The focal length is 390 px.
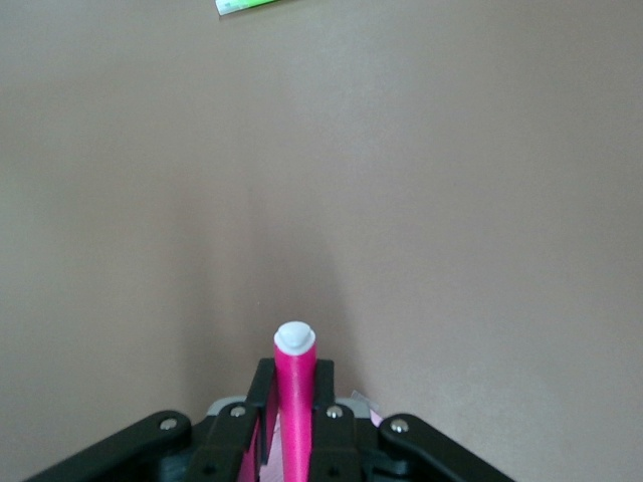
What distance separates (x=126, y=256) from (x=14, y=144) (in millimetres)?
204

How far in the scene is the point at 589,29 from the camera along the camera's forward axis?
0.383 metres

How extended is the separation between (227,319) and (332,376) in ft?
0.635

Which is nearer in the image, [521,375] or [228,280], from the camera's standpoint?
[521,375]

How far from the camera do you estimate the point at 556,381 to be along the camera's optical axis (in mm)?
278

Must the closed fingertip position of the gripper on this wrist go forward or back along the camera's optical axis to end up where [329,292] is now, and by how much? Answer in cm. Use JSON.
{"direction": "forward", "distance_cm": 15.5}

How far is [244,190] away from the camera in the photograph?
0.361m

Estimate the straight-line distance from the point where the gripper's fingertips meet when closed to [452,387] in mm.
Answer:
166

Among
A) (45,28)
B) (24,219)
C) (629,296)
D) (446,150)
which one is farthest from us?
(45,28)

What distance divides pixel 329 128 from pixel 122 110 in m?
0.226

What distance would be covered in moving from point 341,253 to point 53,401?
26.3 cm

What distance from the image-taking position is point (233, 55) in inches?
16.64

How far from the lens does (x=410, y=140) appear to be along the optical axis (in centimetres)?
36.1

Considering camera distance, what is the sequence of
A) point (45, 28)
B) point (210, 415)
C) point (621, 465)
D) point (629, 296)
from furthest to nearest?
point (45, 28)
point (629, 296)
point (621, 465)
point (210, 415)

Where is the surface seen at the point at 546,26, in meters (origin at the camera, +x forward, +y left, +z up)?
(0.390, -0.225, 0.219)

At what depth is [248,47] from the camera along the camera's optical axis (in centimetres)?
42.5

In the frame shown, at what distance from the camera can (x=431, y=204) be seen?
335mm

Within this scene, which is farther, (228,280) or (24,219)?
(24,219)

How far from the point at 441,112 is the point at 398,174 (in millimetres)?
78

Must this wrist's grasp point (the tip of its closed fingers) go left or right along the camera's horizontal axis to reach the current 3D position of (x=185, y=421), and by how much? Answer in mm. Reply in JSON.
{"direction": "left", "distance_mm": 30}

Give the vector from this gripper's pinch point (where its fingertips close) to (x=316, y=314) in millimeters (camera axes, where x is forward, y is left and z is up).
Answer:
(149, -5, 2)

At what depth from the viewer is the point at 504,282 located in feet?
1.002

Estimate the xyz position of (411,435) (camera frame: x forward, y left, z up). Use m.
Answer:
(0.105, -0.024, -0.053)

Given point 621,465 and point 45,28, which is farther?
point 45,28

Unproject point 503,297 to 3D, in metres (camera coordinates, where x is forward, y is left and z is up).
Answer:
(0.302, -0.140, -0.043)

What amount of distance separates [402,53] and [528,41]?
0.412 feet

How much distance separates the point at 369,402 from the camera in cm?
28.6
